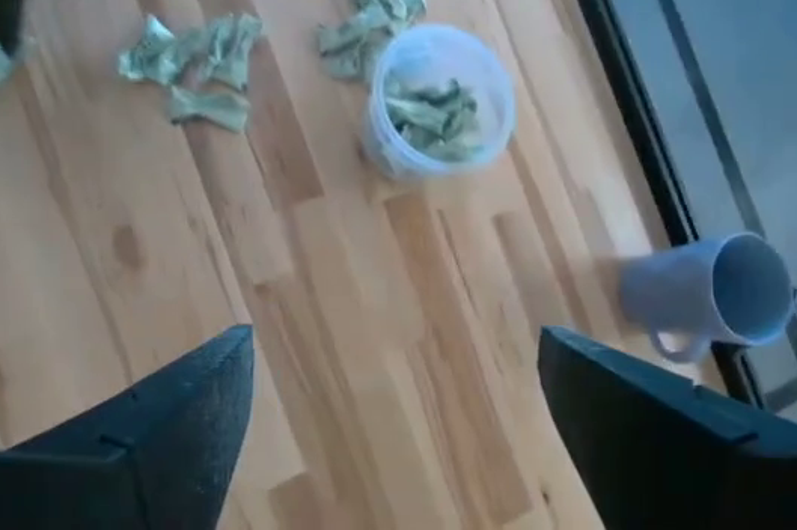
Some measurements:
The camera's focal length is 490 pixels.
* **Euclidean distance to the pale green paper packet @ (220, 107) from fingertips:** 32.5 cm
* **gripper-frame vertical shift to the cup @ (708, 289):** Down: 9.5 cm
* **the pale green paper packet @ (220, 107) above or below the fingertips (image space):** Above
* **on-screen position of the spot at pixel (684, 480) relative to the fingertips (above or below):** Below
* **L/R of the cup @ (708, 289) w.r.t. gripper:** Right
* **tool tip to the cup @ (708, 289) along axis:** 24.2 cm
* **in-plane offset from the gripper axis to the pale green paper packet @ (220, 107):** Left: 11.8 cm, up: 3.3 cm
